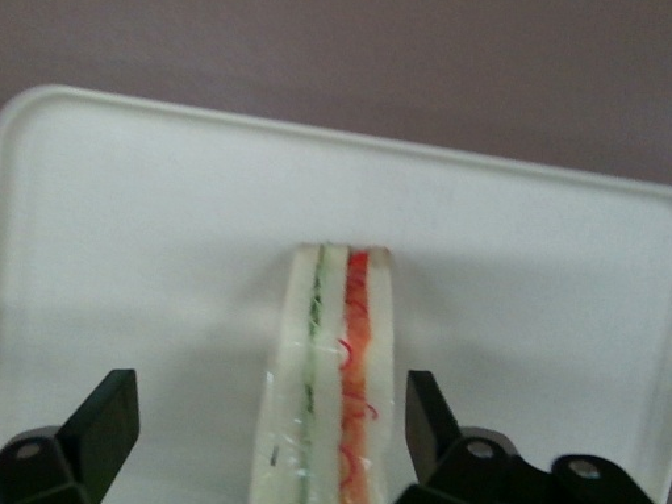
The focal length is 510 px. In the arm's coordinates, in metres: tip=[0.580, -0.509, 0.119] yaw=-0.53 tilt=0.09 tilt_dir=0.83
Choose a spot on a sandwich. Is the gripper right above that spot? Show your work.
Sandwich: pixel (330, 391)
Spot straight below the gripper: (283, 326)
Error right in the image ≈ 0.020 m
Error up in the image ≈ -0.021 m
Image right, in the arm's axes = (cos(yaw), sin(yaw)) = (cos(-0.53), sin(-0.53)) = (0.863, -0.506)
Image up, in the arm's axes = (-sin(yaw), cos(yaw)) = (0.506, 0.863)
Move = error right × image right + error up × image up = 0.020 × (0.863, -0.506) + (-0.021) × (0.506, 0.863) = (0.007, -0.028) m
New position = tip + move = (0.580, -0.509) + (0.007, -0.028) = (0.587, -0.537) m
Length of the move = √(0.007² + (-0.028)²) = 0.029 m
Lined up (within 0.02 m)? 0.029 ≥ 0.02, so no
